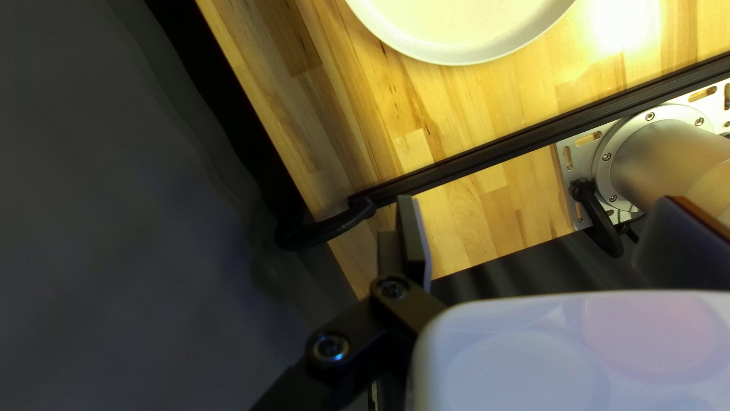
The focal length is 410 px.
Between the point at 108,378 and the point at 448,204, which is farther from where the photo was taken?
the point at 448,204

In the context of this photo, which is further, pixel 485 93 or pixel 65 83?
pixel 485 93

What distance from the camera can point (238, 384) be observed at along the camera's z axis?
1.284 feet

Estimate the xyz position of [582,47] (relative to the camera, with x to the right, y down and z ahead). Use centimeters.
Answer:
(21.5, -16.5, 40.0)

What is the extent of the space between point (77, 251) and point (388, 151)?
295mm

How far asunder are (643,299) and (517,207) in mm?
423

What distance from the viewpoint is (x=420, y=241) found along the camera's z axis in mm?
116

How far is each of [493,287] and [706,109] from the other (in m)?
0.297

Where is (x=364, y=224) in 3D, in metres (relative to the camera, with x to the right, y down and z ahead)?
(0.001, 0.010, 0.486)

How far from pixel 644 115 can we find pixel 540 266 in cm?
20.5

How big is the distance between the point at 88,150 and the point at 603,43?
481mm

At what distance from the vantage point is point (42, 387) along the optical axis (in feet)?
0.830

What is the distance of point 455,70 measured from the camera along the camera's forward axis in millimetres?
406

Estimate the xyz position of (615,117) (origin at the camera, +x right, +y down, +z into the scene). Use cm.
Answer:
(26.3, -10.3, 42.4)

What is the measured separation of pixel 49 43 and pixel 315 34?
8.76 inches

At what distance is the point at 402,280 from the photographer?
0.347ft

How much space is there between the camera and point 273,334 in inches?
18.07

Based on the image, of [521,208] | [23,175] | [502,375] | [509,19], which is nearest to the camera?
[502,375]

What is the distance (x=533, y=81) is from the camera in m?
0.414

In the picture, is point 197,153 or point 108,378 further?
point 197,153

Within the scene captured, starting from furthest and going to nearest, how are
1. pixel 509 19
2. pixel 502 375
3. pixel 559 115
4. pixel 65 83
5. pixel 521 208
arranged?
pixel 521 208 > pixel 559 115 > pixel 509 19 > pixel 65 83 > pixel 502 375

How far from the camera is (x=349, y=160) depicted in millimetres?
448

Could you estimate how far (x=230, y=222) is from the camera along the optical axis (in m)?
0.470
